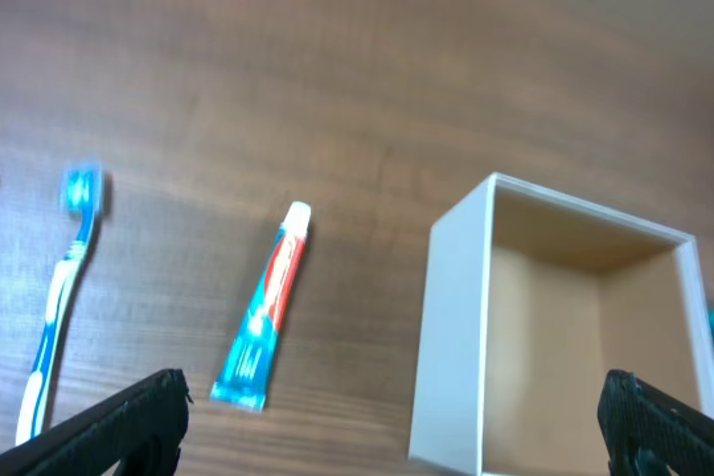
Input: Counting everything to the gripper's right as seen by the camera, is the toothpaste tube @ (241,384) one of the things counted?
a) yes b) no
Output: b)
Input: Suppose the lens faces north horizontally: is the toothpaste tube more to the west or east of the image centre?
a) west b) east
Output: a)
